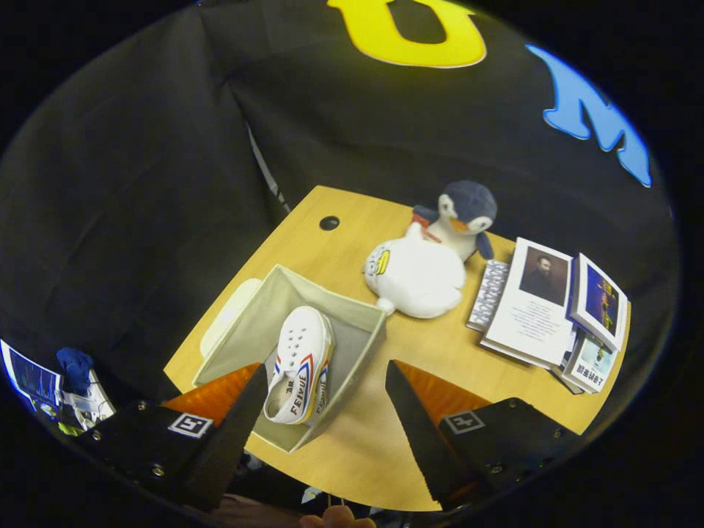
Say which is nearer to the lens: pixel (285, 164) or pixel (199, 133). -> pixel (199, 133)
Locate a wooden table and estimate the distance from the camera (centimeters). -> (437, 353), 41.0cm
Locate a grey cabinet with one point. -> not visible
